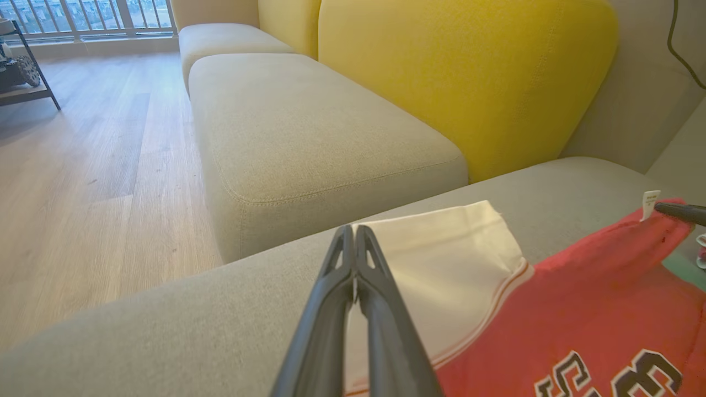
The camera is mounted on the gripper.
Input: From the camera, how far is the surface at (576, 183)? In inches, please. Roughly is fine. Number only.
Output: 18
Input: Compute the depth of the surface at (435, 93) in camera coordinates. In inches, please. Roughly is fine. Number only.
Output: 28
Input: camera to the surface at (461, 106) distance pls
In inches, please. Roughly is fine. Number only.
Output: 26
